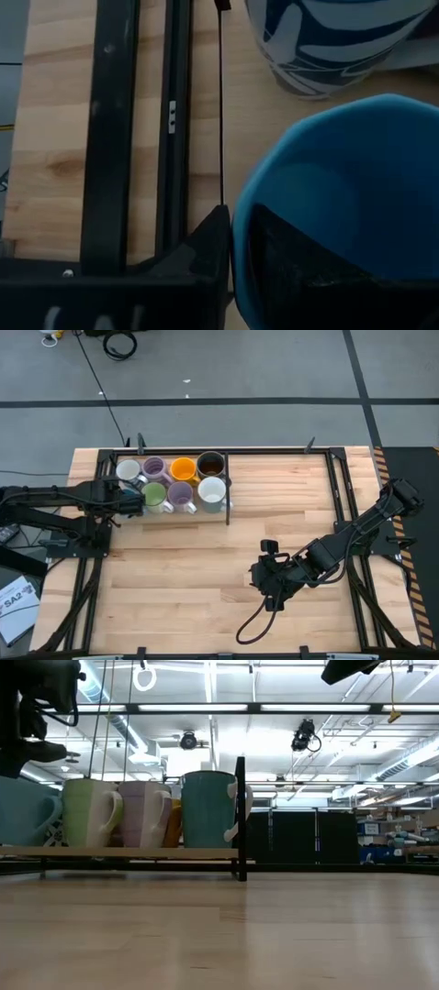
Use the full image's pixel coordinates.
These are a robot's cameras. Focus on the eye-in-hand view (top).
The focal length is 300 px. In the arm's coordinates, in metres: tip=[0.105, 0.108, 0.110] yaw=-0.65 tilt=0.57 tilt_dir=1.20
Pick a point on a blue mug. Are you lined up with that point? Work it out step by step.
Blue mug: pixel (369, 202)
Spot straight below the gripper: (257, 222)
Gap right in the image ≈ 0.058 m
Gap up in the image ≈ 0.009 m
Image right, in the arm's axes = (cos(yaw), sin(yaw)) = (cos(-0.65), sin(-0.65)) = (0.796, -0.605)
Image up, in the arm's axes = (-sin(yaw), cos(yaw)) = (0.605, 0.796)
Move = gap right × image right + gap up × image up = 0.058 × (0.796, -0.605) + 0.009 × (0.605, 0.796) = (0.052, -0.028) m
New position = tip + move = (0.105, 0.108) + (0.052, -0.028) = (0.157, 0.080) m
Length of the move = √(0.052² + (-0.028)²) = 0.059 m
Lined up (within 0.02 m)? 0.059 ≥ 0.02, so no
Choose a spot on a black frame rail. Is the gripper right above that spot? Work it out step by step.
Black frame rail: pixel (108, 137)
Spot straight below the gripper: (257, 222)
Gap right in the image ≈ -0.123 m
Gap up in the image ≈ 0.073 m
Image right, in the arm's axes = (cos(yaw), sin(yaw)) = (cos(-0.65), sin(-0.65)) = (0.796, -0.605)
Image up, in the arm's axes = (-sin(yaw), cos(yaw)) = (0.605, 0.796)
Move = gap right × image right + gap up × image up = -0.123 × (0.796, -0.605) + 0.073 × (0.605, 0.796) = (-0.054, 0.133) m
New position = tip + move = (0.105, 0.108) + (-0.054, 0.133) = (0.051, 0.241) m
Length of the move = √((-0.054)² + 0.133²) = 0.144 m
Lined up (within 0.02 m)? 0.144 ≥ 0.02, so no
